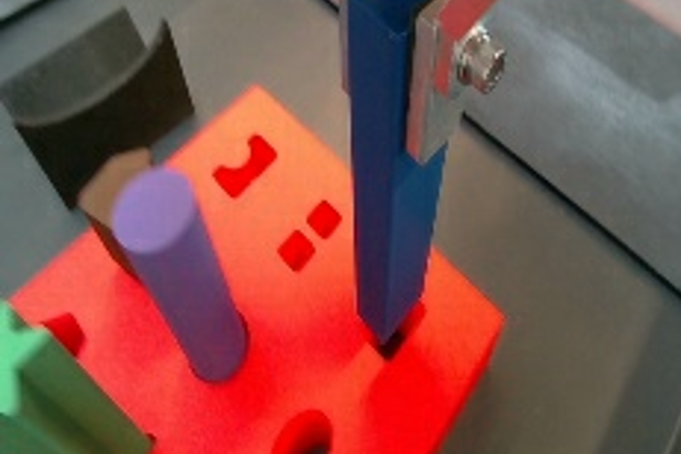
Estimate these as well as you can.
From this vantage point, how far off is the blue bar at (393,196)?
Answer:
0.158 meters.
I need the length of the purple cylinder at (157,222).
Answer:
0.099 meters.
